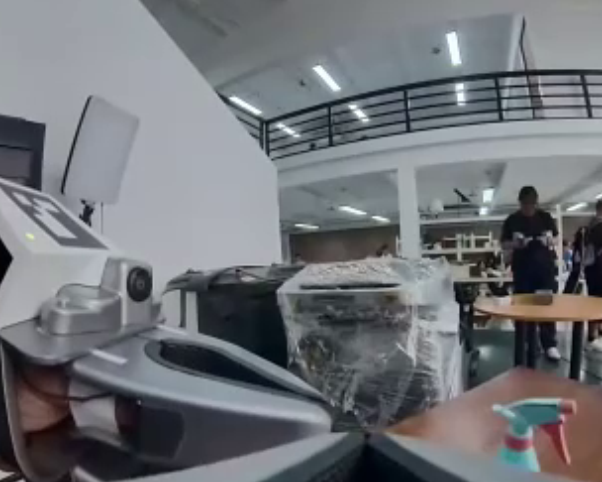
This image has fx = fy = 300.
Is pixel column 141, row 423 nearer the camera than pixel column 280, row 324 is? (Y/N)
Y

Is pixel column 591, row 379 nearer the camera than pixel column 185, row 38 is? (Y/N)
Y

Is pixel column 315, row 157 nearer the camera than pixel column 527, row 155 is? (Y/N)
N

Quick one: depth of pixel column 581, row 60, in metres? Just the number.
2.81

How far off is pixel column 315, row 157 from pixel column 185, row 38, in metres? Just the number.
3.07

